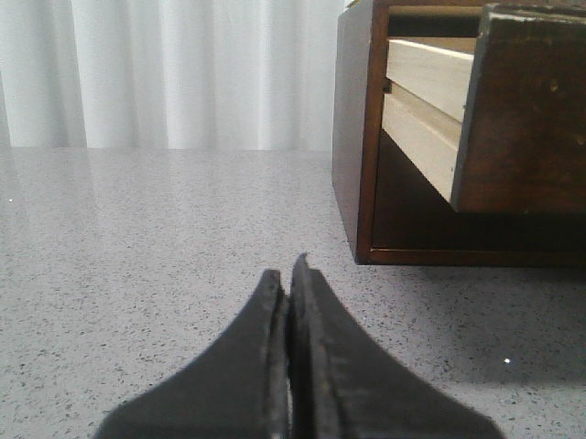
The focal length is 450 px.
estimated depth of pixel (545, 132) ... 17.2 centimetres
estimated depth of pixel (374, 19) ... 31.6 centimetres
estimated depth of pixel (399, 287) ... 33.6 centimetres
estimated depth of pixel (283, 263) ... 37.1 centimetres
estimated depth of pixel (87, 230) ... 43.7 centimetres
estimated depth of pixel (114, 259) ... 37.9 centimetres
